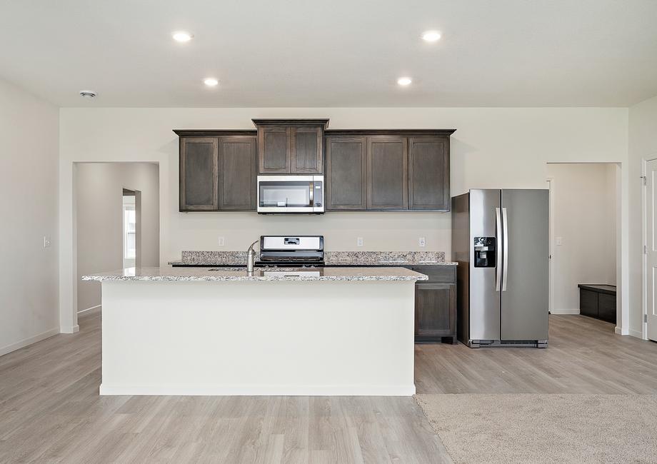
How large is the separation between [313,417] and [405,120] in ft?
12.1

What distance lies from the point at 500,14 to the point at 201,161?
3.32m

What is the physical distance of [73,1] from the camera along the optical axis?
2941 millimetres

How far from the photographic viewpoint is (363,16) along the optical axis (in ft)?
10.3

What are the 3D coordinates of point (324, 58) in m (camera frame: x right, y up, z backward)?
(-0.03, 1.45, -3.91)

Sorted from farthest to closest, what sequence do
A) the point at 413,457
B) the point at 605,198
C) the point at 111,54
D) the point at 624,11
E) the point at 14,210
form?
the point at 605,198 > the point at 14,210 > the point at 111,54 > the point at 624,11 > the point at 413,457

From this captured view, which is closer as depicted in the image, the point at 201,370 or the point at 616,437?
the point at 616,437

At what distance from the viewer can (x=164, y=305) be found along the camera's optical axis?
3.31m

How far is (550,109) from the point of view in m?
5.46

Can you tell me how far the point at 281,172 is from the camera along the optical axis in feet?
16.6

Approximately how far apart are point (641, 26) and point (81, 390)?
4.77m

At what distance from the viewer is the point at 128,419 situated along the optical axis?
2869 millimetres

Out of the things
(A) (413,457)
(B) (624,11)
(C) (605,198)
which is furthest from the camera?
(C) (605,198)

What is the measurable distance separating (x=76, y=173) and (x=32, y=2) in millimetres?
2920

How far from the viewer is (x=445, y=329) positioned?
493 cm

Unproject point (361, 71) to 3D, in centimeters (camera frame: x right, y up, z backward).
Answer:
(30, 145, -421)

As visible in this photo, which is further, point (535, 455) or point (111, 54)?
point (111, 54)

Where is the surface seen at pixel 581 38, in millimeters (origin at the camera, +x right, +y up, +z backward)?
(1882, 1436, -3467)

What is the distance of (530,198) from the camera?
4777 mm

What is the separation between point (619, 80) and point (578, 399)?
10.0 feet

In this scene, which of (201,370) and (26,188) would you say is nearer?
(201,370)

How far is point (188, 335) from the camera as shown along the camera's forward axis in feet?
10.9

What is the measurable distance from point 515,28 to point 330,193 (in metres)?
2.50
